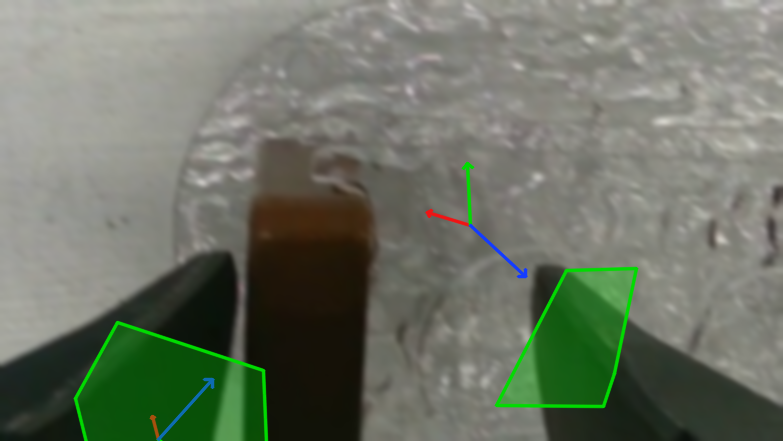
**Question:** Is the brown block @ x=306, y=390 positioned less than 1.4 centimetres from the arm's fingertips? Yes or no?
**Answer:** No.

